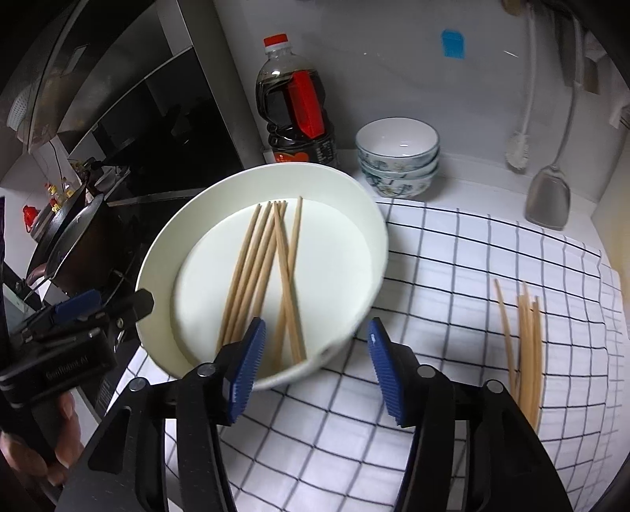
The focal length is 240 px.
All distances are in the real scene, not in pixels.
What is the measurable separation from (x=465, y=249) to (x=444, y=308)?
0.087 metres

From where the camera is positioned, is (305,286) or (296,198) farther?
(296,198)

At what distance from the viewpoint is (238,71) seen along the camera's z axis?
304 millimetres

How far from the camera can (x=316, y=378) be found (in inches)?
8.67

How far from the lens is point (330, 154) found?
0.330 m

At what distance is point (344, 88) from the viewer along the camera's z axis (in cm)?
30.1

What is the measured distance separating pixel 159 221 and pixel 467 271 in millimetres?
587

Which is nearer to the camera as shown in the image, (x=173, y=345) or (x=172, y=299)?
(x=173, y=345)

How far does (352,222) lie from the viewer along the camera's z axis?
0.962 feet

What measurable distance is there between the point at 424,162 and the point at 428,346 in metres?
0.217

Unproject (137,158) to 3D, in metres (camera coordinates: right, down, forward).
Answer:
(-0.443, -0.272, 0.429)

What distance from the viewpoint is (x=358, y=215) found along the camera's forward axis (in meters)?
0.272

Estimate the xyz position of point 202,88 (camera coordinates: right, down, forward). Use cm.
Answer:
(-17.8, -28.0, 26.7)

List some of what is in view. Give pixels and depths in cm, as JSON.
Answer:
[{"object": "checked cloth", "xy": [453, 284], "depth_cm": 24.8}, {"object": "sauce bottle", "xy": [295, 106], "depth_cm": 27.0}]

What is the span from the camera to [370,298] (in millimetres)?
173

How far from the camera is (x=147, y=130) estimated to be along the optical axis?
13.93 inches

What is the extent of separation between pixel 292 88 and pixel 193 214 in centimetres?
22.2

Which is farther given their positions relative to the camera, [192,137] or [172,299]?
[192,137]
